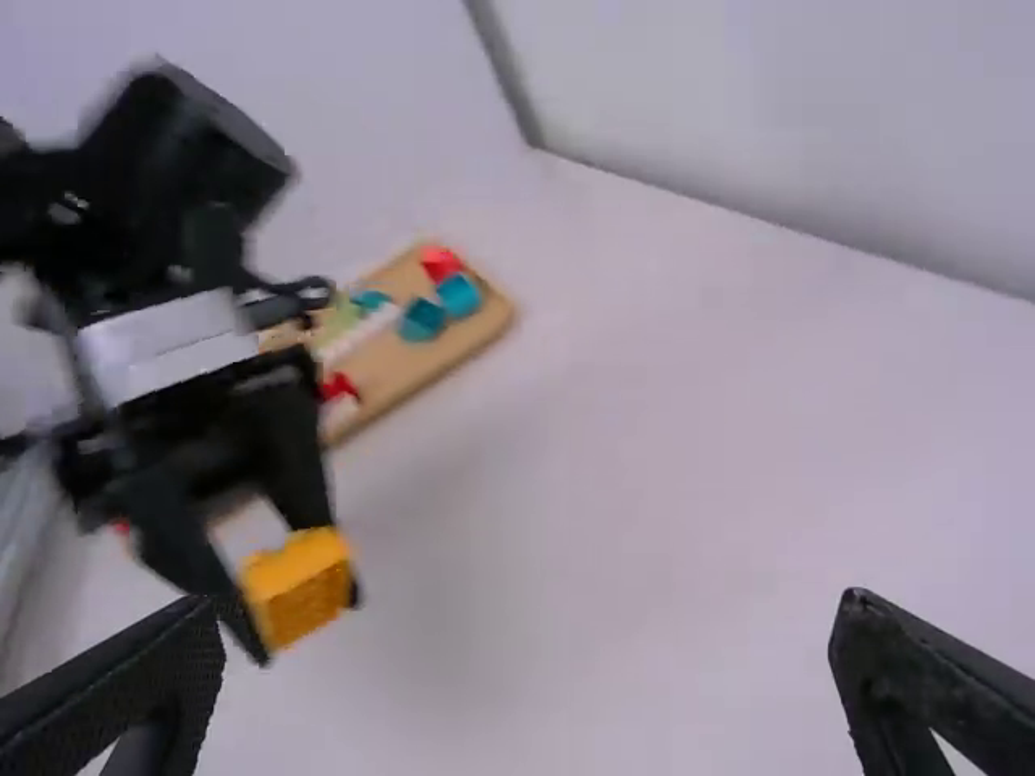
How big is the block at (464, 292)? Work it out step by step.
Real size ≈ 3.7 cm
Opposite edges: (442, 304), (478, 286)
Size in pixels = √((478 − 442)² + (304 − 286)²) = 40 px
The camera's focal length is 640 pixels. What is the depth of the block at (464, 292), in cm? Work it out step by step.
Distance from the camera = focal length × real size ÷ size in pixels = 640 × 3.7 ÷ 40 = 59.2 cm
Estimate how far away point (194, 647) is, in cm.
8.9
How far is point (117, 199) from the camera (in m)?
0.243
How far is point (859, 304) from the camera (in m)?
0.388
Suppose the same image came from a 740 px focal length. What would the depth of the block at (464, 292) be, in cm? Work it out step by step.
Distance from the camera = focal length × real size ÷ size in pixels = 740 × 3.7 ÷ 40 = 68.5 cm
